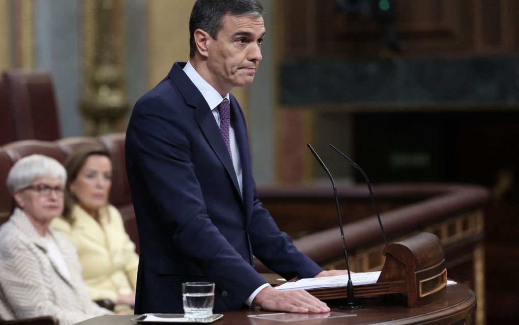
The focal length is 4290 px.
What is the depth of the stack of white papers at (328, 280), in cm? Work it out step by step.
Opposite edges: (275, 287), (379, 277)
True size across the view ≈ 27.0 cm
Size in the image = sqrt((379 - 275)^2 + (287 - 277)^2) = 104 px
Distance = focal length * true size / size in the image = 4290 * 27.0 / 104 = 1113.8 cm
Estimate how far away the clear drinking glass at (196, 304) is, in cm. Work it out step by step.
Opposite edges: (198, 281), (198, 321)
True size across the view ≈ 10.2 cm
Size in the image = 321 - 281 = 40 px
Distance = focal length * true size / size in the image = 4290 * 10.2 / 40 = 1094.0 cm
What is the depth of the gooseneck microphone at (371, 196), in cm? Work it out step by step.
Opposite edges: (331, 144), (387, 243)
True size across the view ≈ 30.0 cm
Size in the image = sqrt((387 - 331)^2 + (243 - 144)^2) = 114 px
Distance = focal length * true size / size in the image = 4290 * 30.0 / 114 = 1128.9 cm
